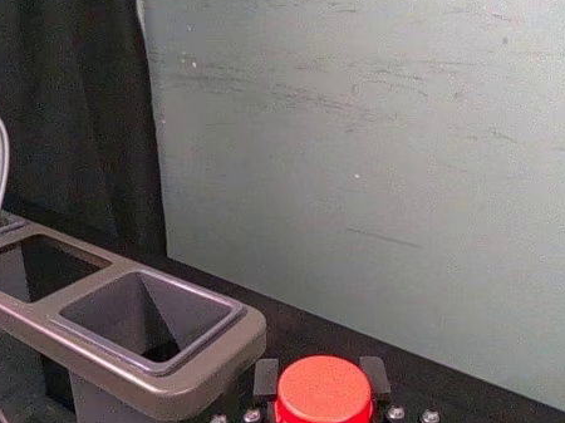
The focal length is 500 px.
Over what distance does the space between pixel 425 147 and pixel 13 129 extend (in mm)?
672

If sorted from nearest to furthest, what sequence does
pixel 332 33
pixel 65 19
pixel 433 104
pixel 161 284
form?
pixel 161 284
pixel 433 104
pixel 332 33
pixel 65 19

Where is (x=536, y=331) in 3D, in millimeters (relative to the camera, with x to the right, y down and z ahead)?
(344, 163, 668)

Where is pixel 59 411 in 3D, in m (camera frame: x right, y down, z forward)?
(-0.155, 0.139, 0.347)

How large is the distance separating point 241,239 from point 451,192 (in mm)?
401

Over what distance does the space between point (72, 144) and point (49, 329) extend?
778 millimetres

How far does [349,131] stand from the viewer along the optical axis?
0.724 metres

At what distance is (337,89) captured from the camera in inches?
28.09

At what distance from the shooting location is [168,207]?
3.281 ft

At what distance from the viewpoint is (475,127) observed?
2.047 feet

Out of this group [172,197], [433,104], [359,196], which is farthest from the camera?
[172,197]

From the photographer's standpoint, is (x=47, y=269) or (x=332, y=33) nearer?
(x=47, y=269)

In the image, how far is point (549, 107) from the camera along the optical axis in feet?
1.868

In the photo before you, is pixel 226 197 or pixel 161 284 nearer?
pixel 161 284

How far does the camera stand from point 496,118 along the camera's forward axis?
606 millimetres

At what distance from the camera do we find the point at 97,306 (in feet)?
0.718

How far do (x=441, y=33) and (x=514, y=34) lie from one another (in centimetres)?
8.5

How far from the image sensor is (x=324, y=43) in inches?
27.54

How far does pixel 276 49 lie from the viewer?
0.746m

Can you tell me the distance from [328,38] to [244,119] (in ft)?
0.675

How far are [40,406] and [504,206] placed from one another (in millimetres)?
558

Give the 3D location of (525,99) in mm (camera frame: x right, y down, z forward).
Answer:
(289, -133, 580)

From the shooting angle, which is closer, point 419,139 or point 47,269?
point 47,269
